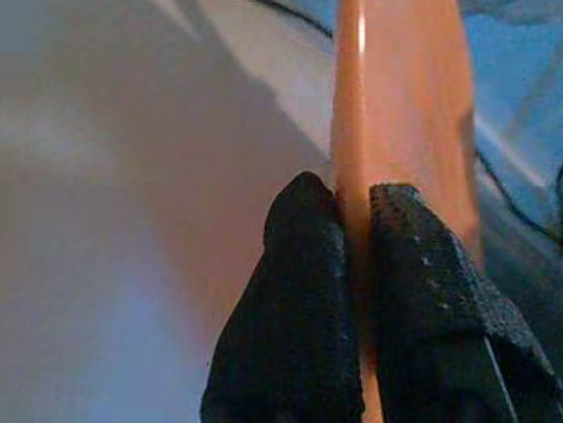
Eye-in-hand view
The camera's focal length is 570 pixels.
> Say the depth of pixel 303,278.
69 mm
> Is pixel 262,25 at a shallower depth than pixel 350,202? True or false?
false
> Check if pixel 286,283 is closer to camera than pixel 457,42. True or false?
true
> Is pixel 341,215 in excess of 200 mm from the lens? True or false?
false
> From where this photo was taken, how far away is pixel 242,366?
65 mm
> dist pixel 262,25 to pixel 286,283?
340 mm
